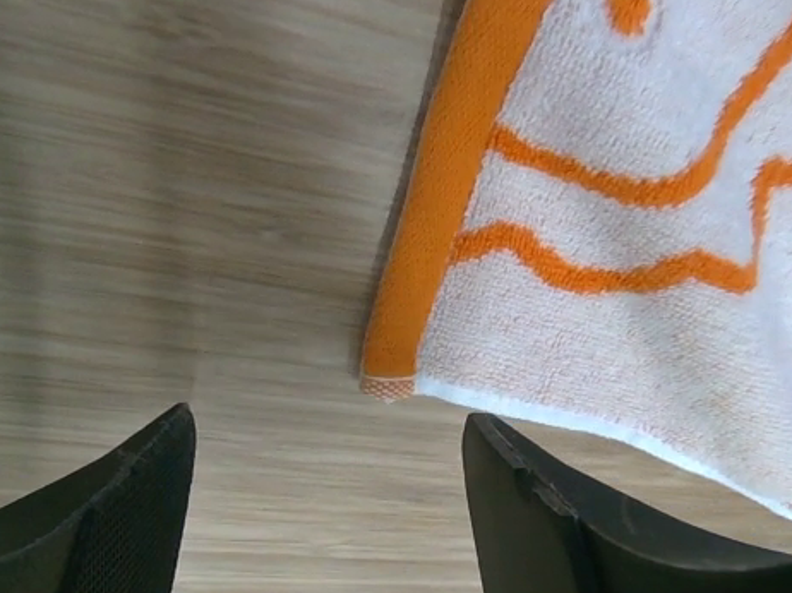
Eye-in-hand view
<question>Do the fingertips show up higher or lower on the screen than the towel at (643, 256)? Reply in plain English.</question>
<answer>The fingertips are lower in the picture.</answer>
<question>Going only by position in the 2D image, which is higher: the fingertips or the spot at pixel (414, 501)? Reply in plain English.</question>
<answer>In the 2D image, the fingertips appear higher than the spot at pixel (414, 501).</answer>
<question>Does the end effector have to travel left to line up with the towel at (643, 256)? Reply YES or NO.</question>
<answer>NO</answer>
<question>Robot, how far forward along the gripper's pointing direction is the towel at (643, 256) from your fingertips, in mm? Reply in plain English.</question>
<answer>The towel at (643, 256) is 39 millimeters ahead.</answer>
